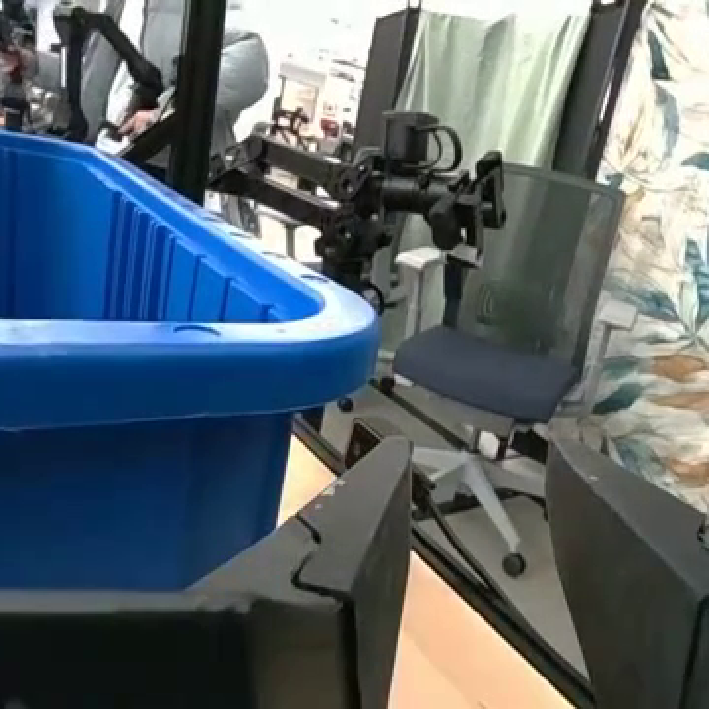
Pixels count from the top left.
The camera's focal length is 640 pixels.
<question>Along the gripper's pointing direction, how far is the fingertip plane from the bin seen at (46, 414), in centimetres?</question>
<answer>Roughly 2.5 cm.</answer>
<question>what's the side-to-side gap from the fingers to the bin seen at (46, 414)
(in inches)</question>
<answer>Something like 3.6 in left.</answer>
